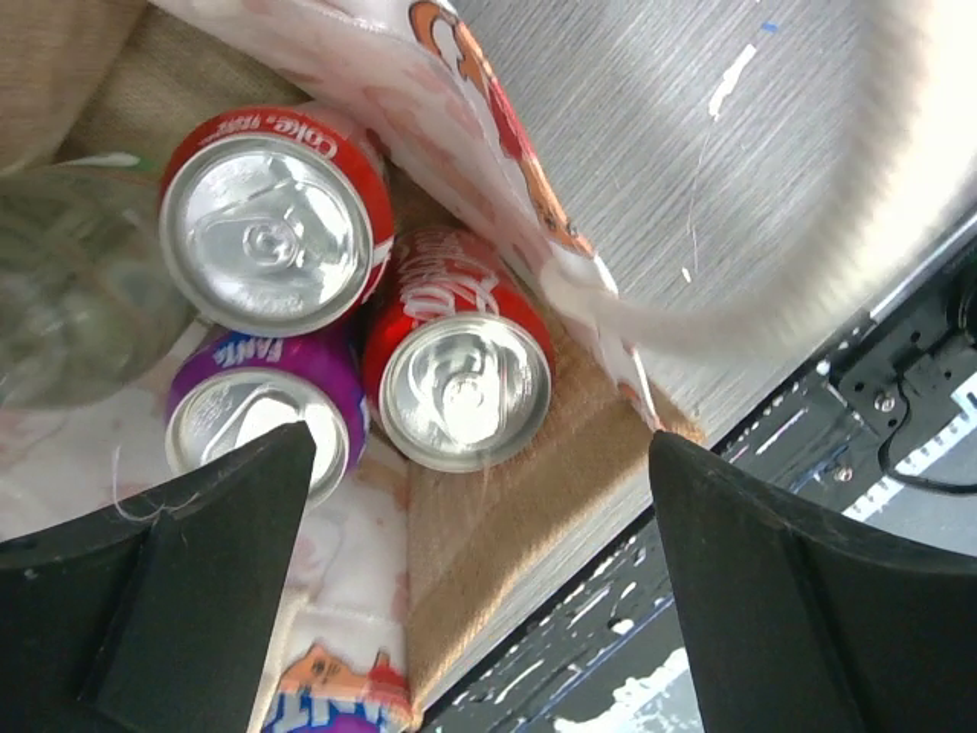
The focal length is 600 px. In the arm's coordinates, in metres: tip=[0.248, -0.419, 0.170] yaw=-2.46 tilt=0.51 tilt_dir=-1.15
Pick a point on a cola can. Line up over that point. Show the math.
Cola can: at (460, 350)
Spot straight below the gripper: (463, 382)
Gap right in the picture ≈ 0.000 m
Gap up in the picture ≈ 0.011 m
Picture right, in the arm's axes = (cos(yaw), sin(yaw)) = (cos(-2.46), sin(-2.46)) = (-0.777, -0.630)
Picture up, in the arm's axes = (-sin(yaw), cos(yaw)) = (0.630, -0.777)
Move = gap right * picture right + gap up * picture up = 0.000 * (-0.777, -0.630) + 0.011 * (0.630, -0.777) = (0.007, -0.009) m
Target = tip + move = (0.248, -0.419) + (0.007, -0.009) = (0.255, -0.428) m
Length of the move = sqrt(0.007^2 + (-0.009)^2) = 0.011 m
Lined up already (within 0.02 m)? 0.011 < 0.02, so yes
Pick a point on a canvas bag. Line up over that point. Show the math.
Canvas bag: at (432, 98)
Spot straight below the gripper: (463, 382)
Gap right in the picture ≈ -0.006 m
Gap up in the picture ≈ 0.080 m
Picture right, in the arm's axes = (cos(yaw), sin(yaw)) = (cos(-2.46), sin(-2.46)) = (-0.777, -0.630)
Picture up, in the arm's axes = (-sin(yaw), cos(yaw)) = (0.630, -0.777)
Move = gap right * picture right + gap up * picture up = -0.006 * (-0.777, -0.630) + 0.080 * (0.630, -0.777) = (0.055, -0.058) m
Target = tip + move = (0.248, -0.419) + (0.055, -0.058) = (0.303, -0.477) m
Length of the move = sqrt(0.055^2 + (-0.058)^2) = 0.080 m
Lined up already (within 0.02 m)? 0.080 >= 0.02, so no
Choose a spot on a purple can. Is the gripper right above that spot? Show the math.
Purple can: at (246, 385)
Spot straight below the gripper: (463, 382)
Gap right in the picture ≈ -0.063 m
Gap up in the picture ≈ 0.002 m
Picture right, in the arm's axes = (cos(yaw), sin(yaw)) = (cos(-2.46), sin(-2.46)) = (-0.777, -0.630)
Picture up, in the arm's axes = (-sin(yaw), cos(yaw)) = (0.630, -0.777)
Move = gap right * picture right + gap up * picture up = -0.063 * (-0.777, -0.630) + 0.002 * (0.630, -0.777) = (0.050, 0.038) m
Target = tip + move = (0.248, -0.419) + (0.050, 0.038) = (0.298, -0.381) m
Length of the move = sqrt(0.050^2 + 0.038^2) = 0.063 m
Lined up (within 0.02 m)? 0.063 >= 0.02, so no
